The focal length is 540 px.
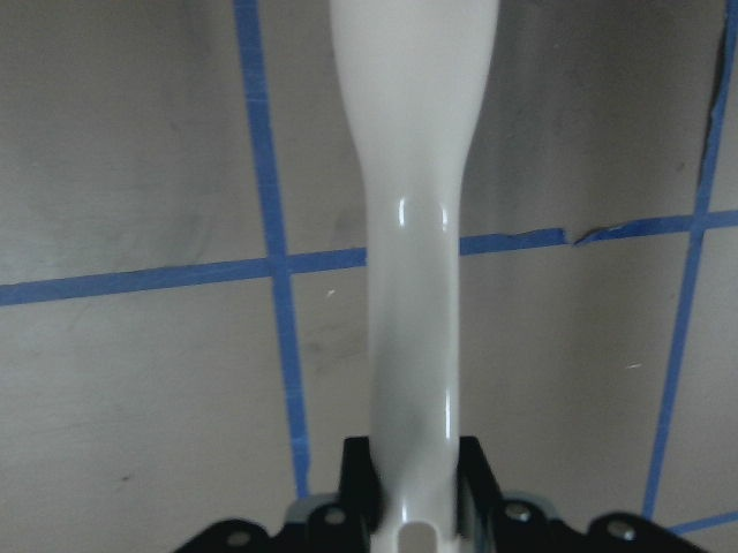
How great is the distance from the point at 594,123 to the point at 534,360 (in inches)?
5.23

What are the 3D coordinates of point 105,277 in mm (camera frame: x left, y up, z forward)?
(120, 1, 242)

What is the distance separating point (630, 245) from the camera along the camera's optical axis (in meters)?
0.297

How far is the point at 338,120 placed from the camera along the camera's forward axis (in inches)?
9.45

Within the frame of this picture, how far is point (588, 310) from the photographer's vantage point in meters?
0.306

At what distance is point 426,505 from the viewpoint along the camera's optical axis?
127 mm

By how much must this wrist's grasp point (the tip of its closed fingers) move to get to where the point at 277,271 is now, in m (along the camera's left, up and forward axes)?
(0.057, 0.061, 0.098)

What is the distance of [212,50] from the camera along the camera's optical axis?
220 mm

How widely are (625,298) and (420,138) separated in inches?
9.46

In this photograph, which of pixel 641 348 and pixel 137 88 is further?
pixel 641 348

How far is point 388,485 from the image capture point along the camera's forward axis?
0.423 feet

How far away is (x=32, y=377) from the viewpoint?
0.824 feet

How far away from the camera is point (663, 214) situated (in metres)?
0.294

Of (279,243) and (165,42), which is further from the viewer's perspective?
(279,243)

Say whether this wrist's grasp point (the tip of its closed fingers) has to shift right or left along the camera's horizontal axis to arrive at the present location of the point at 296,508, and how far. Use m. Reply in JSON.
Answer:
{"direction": "left", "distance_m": 0.029}

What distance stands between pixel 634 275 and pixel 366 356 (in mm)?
160

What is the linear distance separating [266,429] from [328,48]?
193 millimetres

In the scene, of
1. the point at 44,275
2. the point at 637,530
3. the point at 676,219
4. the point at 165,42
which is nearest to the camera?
the point at 637,530

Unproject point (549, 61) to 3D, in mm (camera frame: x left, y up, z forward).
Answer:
(-84, 102, 251)

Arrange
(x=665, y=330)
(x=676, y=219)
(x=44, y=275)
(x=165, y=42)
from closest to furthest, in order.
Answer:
(x=165, y=42) < (x=44, y=275) < (x=676, y=219) < (x=665, y=330)

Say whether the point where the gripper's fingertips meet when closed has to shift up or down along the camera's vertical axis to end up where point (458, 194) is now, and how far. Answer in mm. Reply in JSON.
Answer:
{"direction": "up", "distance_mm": 77}

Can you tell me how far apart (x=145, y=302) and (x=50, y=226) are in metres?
0.051

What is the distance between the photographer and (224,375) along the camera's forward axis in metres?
0.272

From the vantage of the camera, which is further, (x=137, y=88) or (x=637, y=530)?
(x=137, y=88)

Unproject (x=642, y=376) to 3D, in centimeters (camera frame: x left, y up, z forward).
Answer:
(-16.9, -6.1, 33.2)

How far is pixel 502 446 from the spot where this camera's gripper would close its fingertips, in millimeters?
186

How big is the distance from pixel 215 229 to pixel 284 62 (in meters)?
0.080
